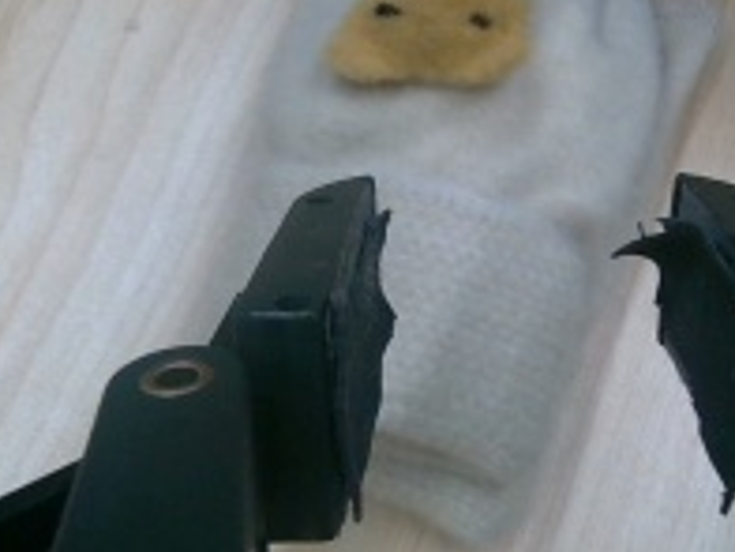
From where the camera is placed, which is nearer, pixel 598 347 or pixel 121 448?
pixel 121 448

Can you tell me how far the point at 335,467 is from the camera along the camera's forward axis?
0.083 metres

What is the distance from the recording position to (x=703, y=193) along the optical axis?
0.320 feet

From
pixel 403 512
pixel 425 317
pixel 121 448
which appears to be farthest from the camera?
pixel 403 512

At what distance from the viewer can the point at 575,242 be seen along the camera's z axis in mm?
169

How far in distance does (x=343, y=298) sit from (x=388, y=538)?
4.41 inches

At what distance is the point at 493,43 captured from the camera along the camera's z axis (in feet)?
0.544

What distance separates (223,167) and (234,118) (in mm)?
15

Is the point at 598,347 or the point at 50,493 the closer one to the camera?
the point at 50,493

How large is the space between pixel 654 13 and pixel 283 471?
17.4 cm

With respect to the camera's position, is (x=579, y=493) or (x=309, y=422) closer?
(x=309, y=422)

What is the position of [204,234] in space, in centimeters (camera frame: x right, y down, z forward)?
(-3.9, -1.0, 20.8)

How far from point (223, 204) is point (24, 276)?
1.92 inches

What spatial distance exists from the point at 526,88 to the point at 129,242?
0.339 ft

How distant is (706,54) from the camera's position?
212 millimetres

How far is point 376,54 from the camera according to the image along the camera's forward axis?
0.550 ft

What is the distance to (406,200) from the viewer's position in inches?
6.53

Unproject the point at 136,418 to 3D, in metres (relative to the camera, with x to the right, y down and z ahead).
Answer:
(-0.019, 0.012, 0.072)

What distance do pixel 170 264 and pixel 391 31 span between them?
80 millimetres

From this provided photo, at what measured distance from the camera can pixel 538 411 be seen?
0.542 ft

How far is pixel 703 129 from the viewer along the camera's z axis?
0.712 feet

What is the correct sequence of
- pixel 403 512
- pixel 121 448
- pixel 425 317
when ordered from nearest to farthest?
pixel 121 448 → pixel 425 317 → pixel 403 512

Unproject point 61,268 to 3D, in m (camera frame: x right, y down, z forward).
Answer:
(-0.072, -0.002, 0.205)
